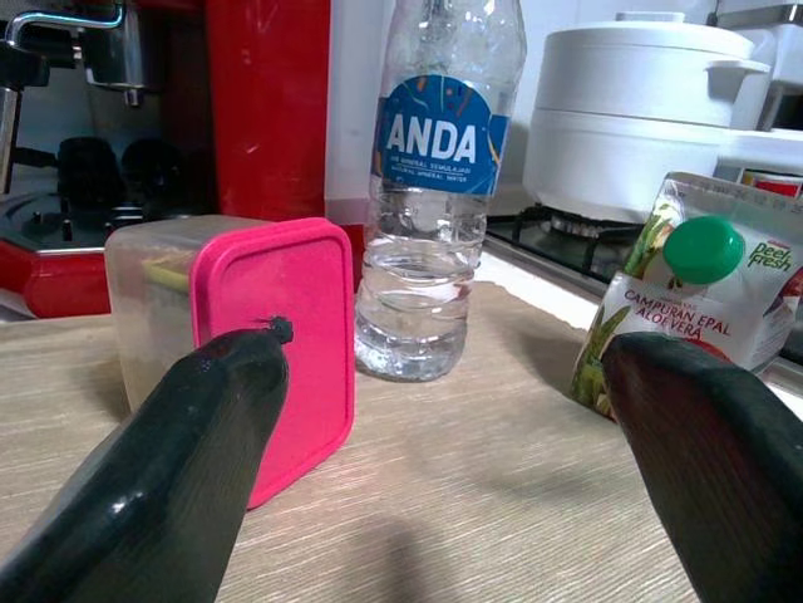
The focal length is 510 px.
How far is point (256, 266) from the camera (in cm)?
15.0
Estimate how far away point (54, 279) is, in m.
0.263
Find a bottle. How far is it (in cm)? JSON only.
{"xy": [456, 53], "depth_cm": 19.8}
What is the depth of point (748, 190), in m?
0.201
